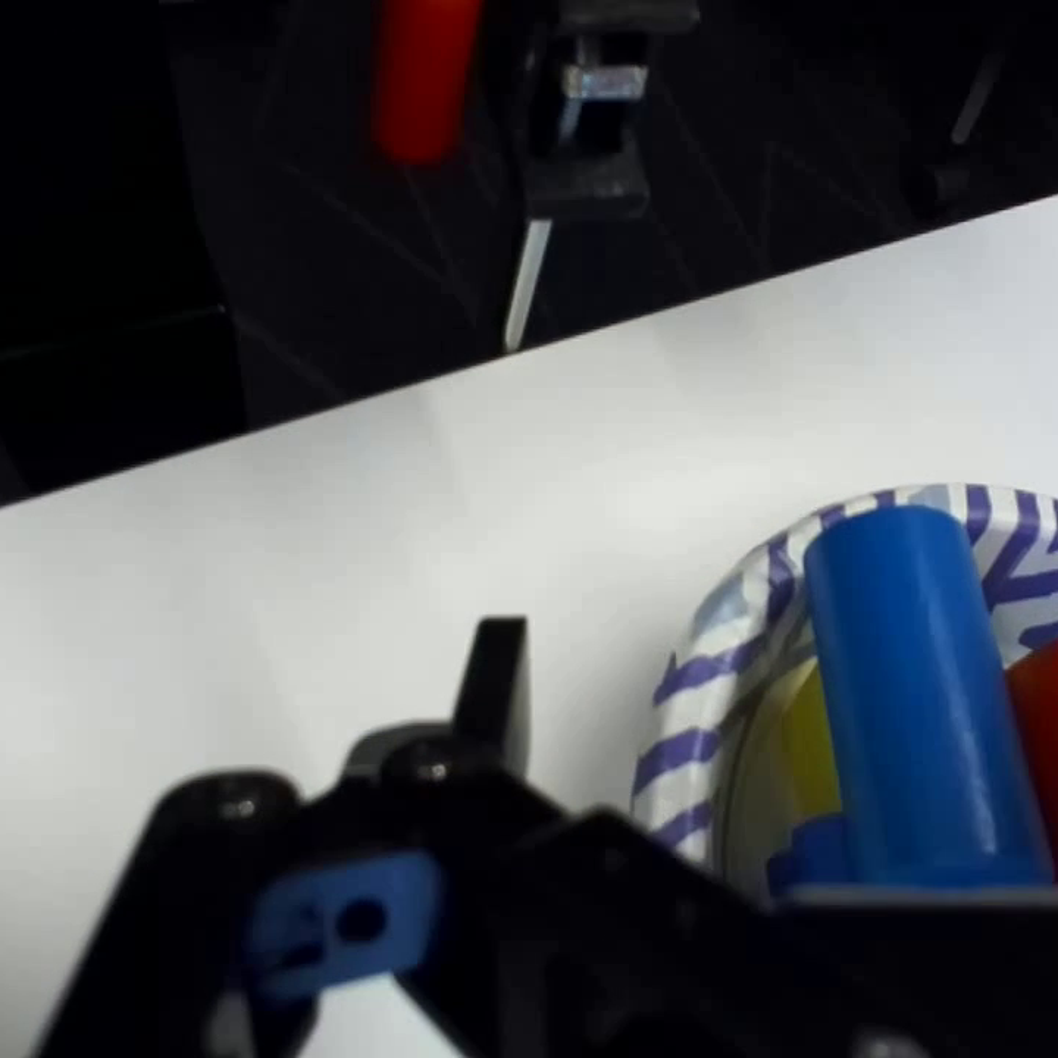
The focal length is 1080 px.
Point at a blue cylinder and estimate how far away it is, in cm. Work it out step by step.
Location: (929, 751)
Edges: (830, 729), (1004, 687)
Size in pixels = sqrt((1004 - 830)**2 + (729 - 687)**2) = 179 px
Real size ~ 2.9 cm
Distance from the camera = focal length * real size / size in pixels = 1080 * 2.9 / 179 = 17.5 cm
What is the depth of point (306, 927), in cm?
11.1
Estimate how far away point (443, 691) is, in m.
0.212
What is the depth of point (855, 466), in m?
0.260
